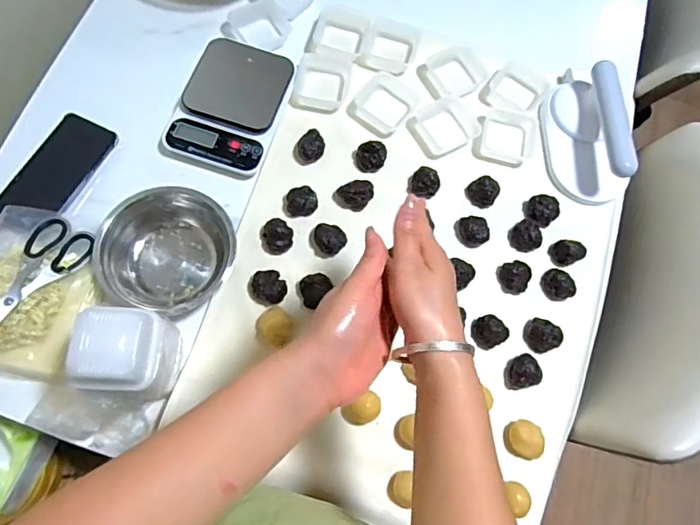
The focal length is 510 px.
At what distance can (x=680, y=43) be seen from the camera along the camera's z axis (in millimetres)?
816

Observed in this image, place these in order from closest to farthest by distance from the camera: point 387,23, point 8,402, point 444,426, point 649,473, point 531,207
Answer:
point 444,426 → point 8,402 → point 531,207 → point 387,23 → point 649,473

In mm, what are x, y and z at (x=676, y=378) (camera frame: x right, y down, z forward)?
(386, 136, 607)

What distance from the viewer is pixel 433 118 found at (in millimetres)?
707

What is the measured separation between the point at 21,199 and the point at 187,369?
291 millimetres

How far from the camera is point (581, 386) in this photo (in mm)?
636

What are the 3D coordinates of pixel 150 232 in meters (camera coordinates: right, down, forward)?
(-0.242, -0.037, 0.626)

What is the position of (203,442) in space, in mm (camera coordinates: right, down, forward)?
(-91, 112, 321)

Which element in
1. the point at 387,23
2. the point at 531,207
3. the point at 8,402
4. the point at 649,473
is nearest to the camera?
the point at 8,402

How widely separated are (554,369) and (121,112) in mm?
637

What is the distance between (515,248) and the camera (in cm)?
67.0

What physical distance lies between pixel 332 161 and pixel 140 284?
11.20 inches

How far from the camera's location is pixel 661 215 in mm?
710

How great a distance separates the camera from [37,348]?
0.55 meters

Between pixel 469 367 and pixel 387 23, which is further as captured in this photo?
pixel 387 23

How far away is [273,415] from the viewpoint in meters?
0.33

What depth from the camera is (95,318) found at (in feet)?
1.50

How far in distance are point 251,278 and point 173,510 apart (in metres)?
0.34

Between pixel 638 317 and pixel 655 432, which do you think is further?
pixel 638 317

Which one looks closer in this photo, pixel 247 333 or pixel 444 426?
pixel 444 426

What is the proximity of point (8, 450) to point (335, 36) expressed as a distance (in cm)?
66.5

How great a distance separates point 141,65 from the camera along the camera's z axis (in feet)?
2.26

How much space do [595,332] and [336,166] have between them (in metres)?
0.40
